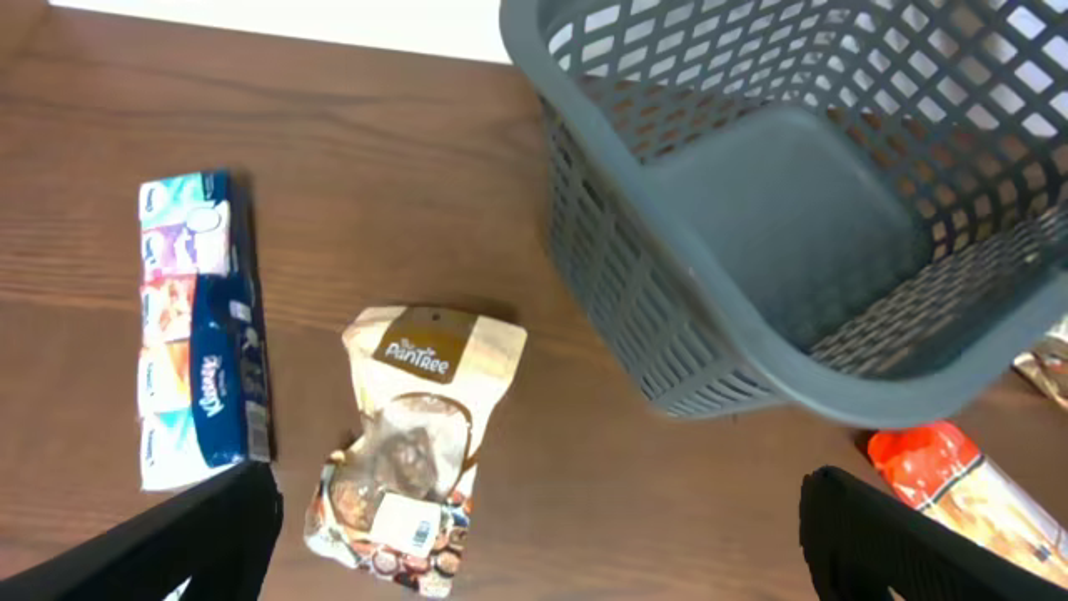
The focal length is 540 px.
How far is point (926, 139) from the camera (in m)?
0.514
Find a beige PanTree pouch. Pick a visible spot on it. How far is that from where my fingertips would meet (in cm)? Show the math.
Where the fingertips would meet: pixel (532, 493), depth ≈ 9.5 cm
Beige PanTree pouch: pixel (431, 356), depth ≈ 44.0 cm
Ahead = object depth − fingertip depth = 44.0 − 9.5 = 34.5 cm
Right of the fingertips ≈ -8.6 cm
Down from the fingertips ≈ 1.1 cm
Straight-line distance = √(ahead² + right² + down²) = √(34.5² + (-8.6)² + 1.1²) = 35.6 cm
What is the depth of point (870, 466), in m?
0.484
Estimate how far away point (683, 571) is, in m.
0.438
